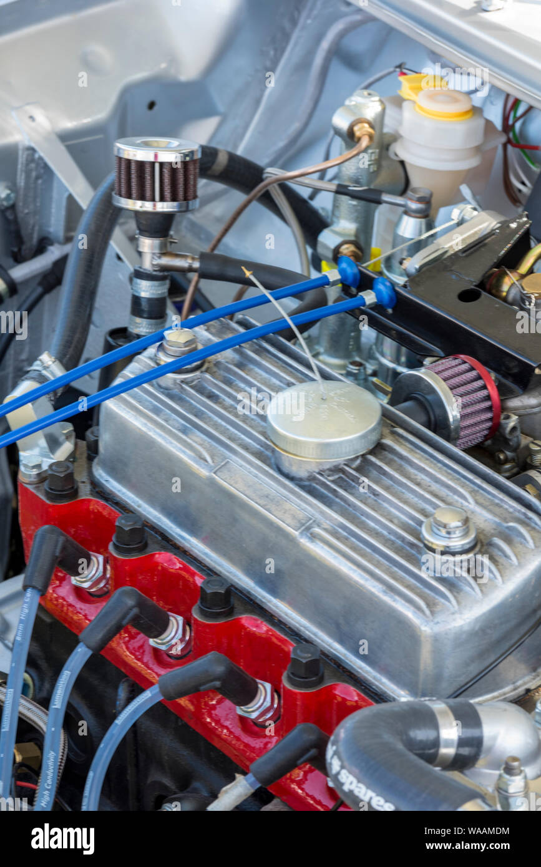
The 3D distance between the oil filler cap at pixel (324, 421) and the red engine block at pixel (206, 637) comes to 15.4 cm.
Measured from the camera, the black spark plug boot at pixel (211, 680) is 88.3 cm away.
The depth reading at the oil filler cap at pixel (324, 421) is 93.4 cm.
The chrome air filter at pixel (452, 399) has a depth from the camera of 97.7 cm.
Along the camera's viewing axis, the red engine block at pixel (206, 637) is 95.1 cm out.
